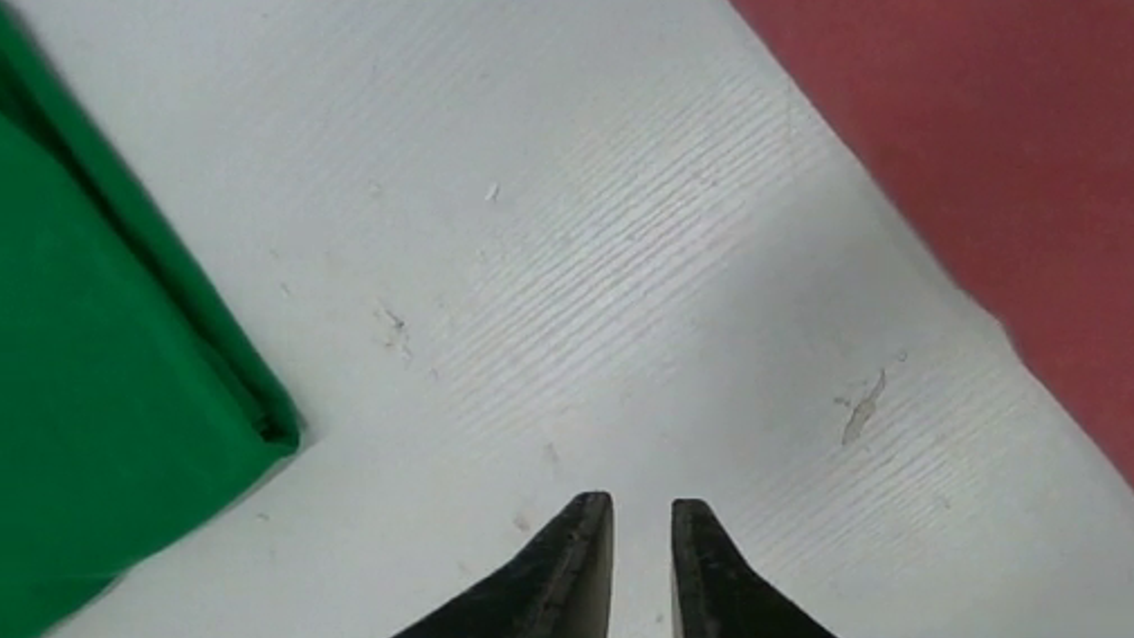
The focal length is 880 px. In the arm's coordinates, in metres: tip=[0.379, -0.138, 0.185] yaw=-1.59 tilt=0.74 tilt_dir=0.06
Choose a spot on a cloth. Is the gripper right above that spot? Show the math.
Cloth: at (1114, 73)
Where the gripper would land: (693, 392)
Error right in the picture ≈ 0.132 m
Error up in the picture ≈ 0.105 m
Picture right, in the arm's axes = (cos(yaw), sin(yaw)) = (cos(-1.59), sin(-1.59)) = (-0.019, -1.000)
Picture up, in the arm's axes = (-sin(yaw), cos(yaw)) = (1.000, -0.019)
Move = error right · picture right + error up · picture up = 0.132 · (-0.019, -1.000) + 0.105 · (1.000, -0.019) = (0.102, -0.134) m
Goal = tip + move = (0.379, -0.138) + (0.102, -0.134) = (0.481, -0.272) m
Distance to move = √(0.102² + (-0.134)²) = 0.168 m
Lined up (within 0.02 m)? 0.168 ≥ 0.02, so no
